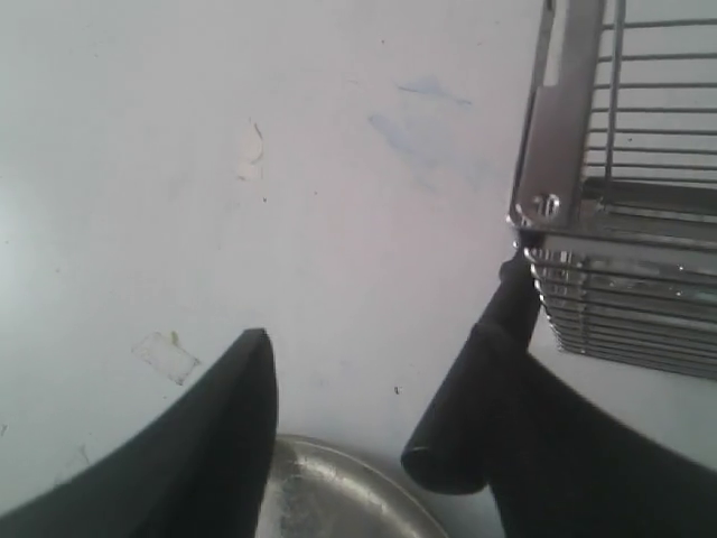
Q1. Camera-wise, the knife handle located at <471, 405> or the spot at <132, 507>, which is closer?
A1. spot at <132, 507>

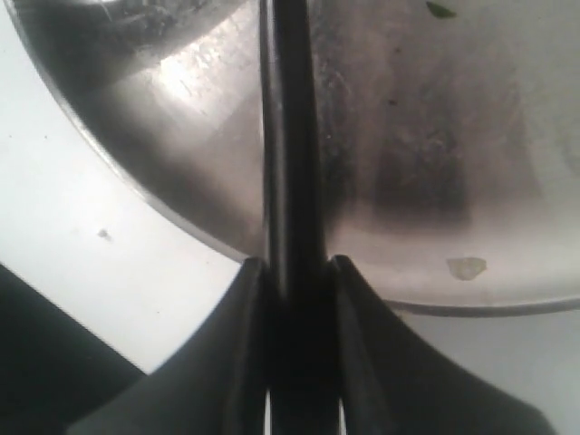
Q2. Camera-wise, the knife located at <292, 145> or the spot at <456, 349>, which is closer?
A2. knife located at <292, 145>

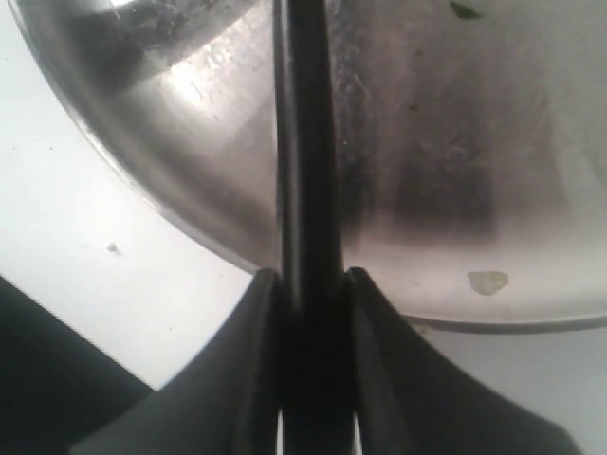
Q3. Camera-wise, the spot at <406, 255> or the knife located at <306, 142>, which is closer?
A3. knife located at <306, 142>

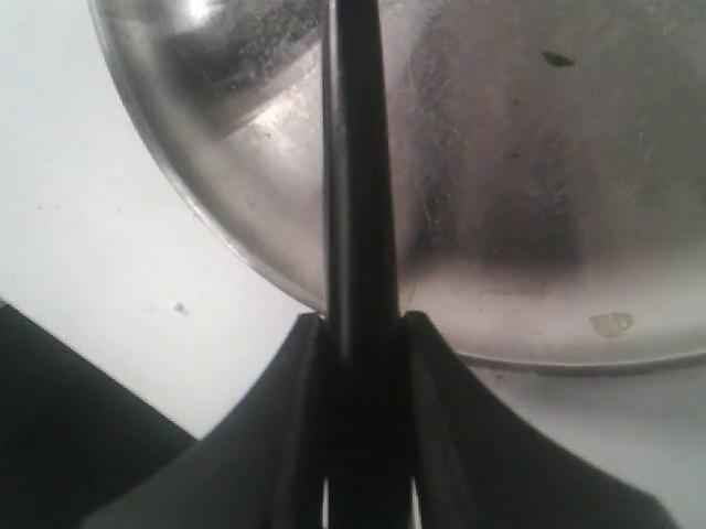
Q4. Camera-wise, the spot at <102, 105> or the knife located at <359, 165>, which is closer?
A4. knife located at <359, 165>

